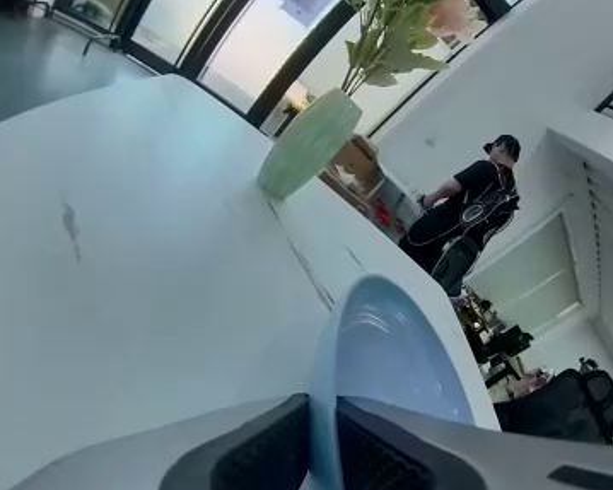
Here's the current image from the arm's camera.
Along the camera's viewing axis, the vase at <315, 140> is 23.6 centimeters out.
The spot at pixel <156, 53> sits 192.4 centimeters from the camera.
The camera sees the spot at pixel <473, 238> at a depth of 154.1 centimeters.
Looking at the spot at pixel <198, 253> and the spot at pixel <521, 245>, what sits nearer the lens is the spot at pixel <198, 253>.
